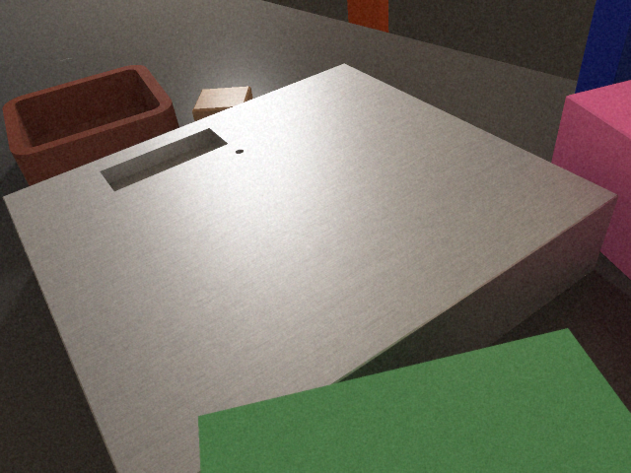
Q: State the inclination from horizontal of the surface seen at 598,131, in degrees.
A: 90
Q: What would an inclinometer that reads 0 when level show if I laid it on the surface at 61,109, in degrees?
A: 90
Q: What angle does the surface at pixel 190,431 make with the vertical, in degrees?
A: 90
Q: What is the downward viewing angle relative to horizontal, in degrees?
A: 41
